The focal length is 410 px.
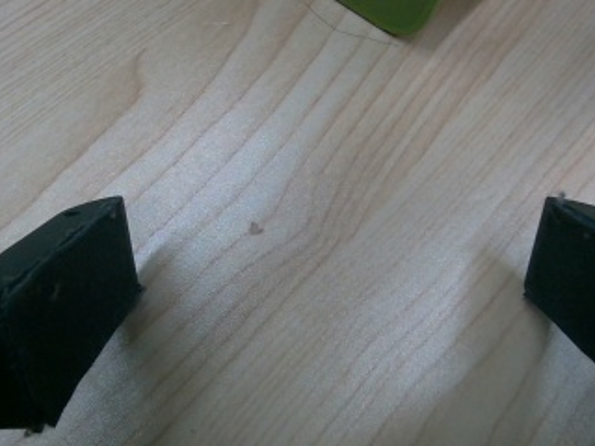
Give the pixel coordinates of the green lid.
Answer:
[391, 12]

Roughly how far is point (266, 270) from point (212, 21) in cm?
8.6

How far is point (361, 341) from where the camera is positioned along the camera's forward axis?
0.303 ft

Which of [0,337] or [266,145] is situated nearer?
[0,337]

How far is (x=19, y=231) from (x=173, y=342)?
50 millimetres

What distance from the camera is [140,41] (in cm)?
12.7

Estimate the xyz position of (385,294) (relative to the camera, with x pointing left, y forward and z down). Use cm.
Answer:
(-2.1, 9.7, 1.7)

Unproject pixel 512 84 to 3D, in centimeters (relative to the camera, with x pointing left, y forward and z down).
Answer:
(-6.5, 12.0, -4.2)

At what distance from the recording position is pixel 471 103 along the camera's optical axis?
118mm

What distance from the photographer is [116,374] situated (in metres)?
0.089

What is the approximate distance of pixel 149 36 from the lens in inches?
5.05

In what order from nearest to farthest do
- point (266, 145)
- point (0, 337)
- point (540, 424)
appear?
point (0, 337) < point (540, 424) < point (266, 145)

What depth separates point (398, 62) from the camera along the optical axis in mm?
124

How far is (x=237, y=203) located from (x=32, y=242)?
49mm

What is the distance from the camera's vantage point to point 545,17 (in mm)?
131

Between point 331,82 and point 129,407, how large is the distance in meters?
0.100

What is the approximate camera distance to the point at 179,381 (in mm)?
89

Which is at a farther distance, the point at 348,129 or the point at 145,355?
the point at 348,129
